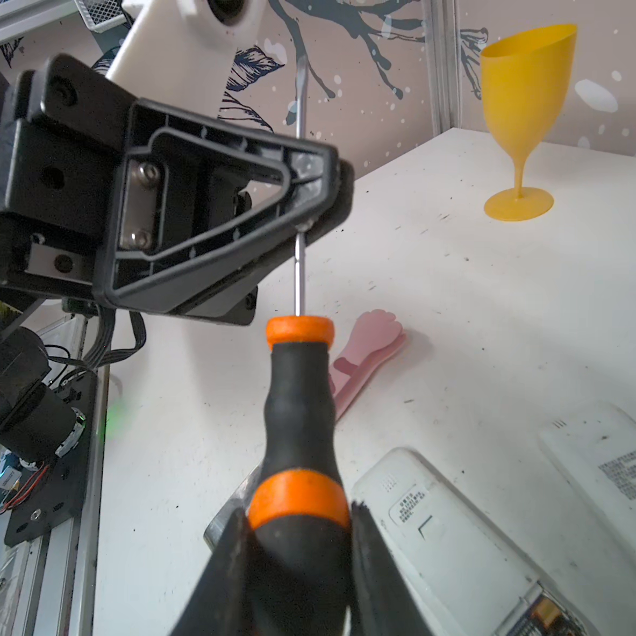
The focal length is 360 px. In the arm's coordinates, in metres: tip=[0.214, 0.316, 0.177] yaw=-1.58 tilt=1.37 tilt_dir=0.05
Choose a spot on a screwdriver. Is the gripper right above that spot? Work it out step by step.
Screwdriver: at (300, 585)
Where the gripper would land: (296, 524)
Gap right in the image ≈ 0.003 m
Gap up in the image ≈ -0.016 m
Image right, in the arm's axes = (cos(yaw), sin(yaw)) = (cos(-1.58), sin(-1.58)) = (-0.009, -1.000)
Image up, in the arm's axes = (-sin(yaw), cos(yaw)) = (1.000, -0.009)
Move = gap right × image right + gap up × image up = 0.003 × (-0.009, -1.000) + (-0.016) × (1.000, -0.009) = (-0.016, -0.003) m
Target = tip + move = (0.214, 0.316) + (-0.016, -0.003) = (0.198, 0.313) m
Length of the move = √((-0.016)² + (-0.003)²) = 0.016 m
Lined up (within 0.02 m)? 0.016 < 0.02, so yes
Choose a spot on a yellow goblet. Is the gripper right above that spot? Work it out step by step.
Yellow goblet: at (526, 65)
Where the gripper would land: (296, 524)
Gap right in the image ≈ 0.220 m
Gap up in the image ≈ 0.352 m
Image right, in the arm's axes = (cos(yaw), sin(yaw)) = (cos(-1.58), sin(-1.58)) = (-0.009, -1.000)
Image up, in the arm's axes = (-sin(yaw), cos(yaw)) = (1.000, -0.009)
Move = gap right × image right + gap up × image up = 0.220 × (-0.009, -1.000) + 0.352 × (1.000, -0.009) = (0.350, -0.223) m
Target = tip + move = (0.214, 0.316) + (0.350, -0.223) = (0.564, 0.093) m
Length of the move = √(0.350² + (-0.223)²) = 0.415 m
Lined up (within 0.02 m)? 0.415 ≥ 0.02, so no
